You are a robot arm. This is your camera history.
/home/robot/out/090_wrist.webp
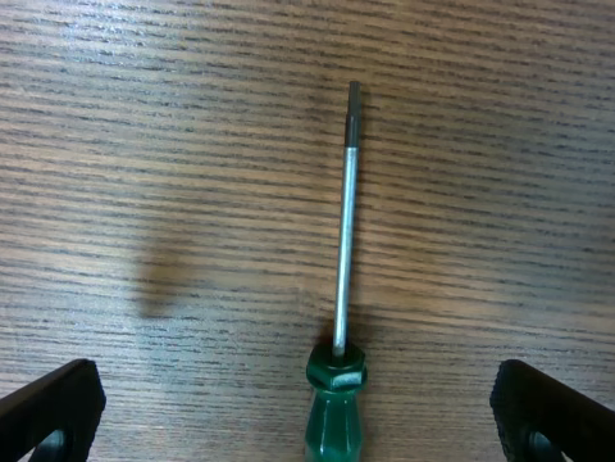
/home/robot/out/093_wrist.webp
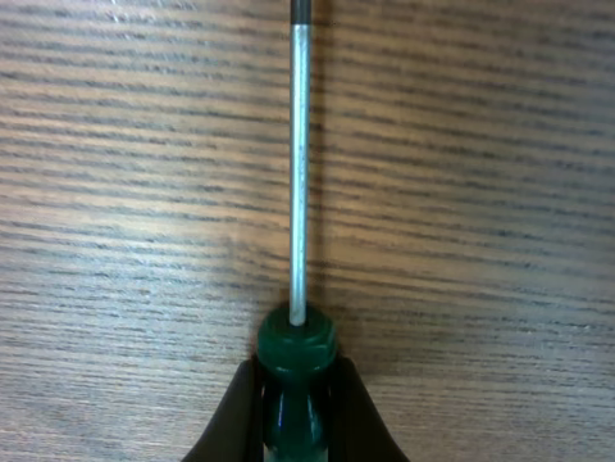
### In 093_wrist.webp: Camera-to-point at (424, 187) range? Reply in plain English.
It's roughly 78 millimetres from the lens.

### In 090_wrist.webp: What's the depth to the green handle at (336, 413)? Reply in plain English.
The depth is 107 millimetres.

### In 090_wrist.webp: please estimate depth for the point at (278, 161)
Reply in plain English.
I'd say 97 millimetres.

